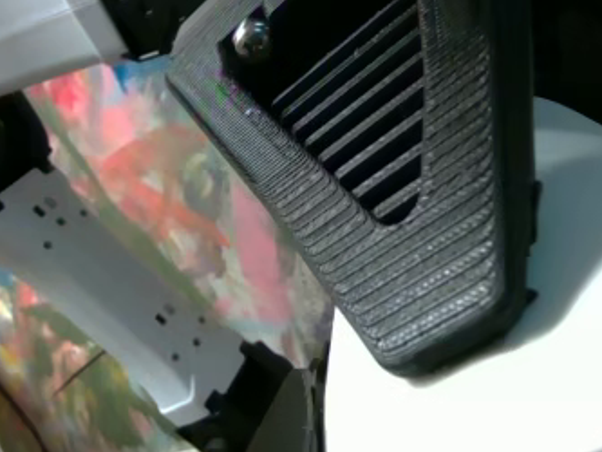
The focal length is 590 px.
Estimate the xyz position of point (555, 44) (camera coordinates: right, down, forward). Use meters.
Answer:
(0.055, -0.039, 0.122)

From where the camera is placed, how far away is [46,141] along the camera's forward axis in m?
0.395

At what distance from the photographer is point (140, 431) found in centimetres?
144.8

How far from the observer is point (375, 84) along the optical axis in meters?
0.077

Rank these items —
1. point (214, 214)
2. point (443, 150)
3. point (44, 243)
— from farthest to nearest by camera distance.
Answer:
point (214, 214) → point (44, 243) → point (443, 150)

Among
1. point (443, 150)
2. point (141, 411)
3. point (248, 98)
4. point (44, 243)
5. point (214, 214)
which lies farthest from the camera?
point (141, 411)

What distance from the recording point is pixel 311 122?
7.9cm

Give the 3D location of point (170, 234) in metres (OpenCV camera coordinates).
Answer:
(-0.245, 0.014, 1.122)

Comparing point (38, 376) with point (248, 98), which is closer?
point (248, 98)

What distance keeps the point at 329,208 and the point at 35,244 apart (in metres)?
0.345

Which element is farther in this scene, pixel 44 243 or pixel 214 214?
pixel 214 214

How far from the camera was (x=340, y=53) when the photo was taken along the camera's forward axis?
82 millimetres

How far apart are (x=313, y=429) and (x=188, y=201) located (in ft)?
3.356

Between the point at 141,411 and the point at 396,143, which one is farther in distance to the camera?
the point at 141,411

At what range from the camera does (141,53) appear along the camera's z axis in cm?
22.5

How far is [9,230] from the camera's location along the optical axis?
0.366m

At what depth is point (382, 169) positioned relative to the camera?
0.230ft

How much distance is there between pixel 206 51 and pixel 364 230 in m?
0.044

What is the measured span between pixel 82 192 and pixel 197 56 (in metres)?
1.089

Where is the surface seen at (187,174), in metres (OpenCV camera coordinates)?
(-0.199, -0.092, 1.040)

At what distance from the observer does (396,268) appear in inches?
2.56

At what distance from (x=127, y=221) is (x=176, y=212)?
4.21 inches
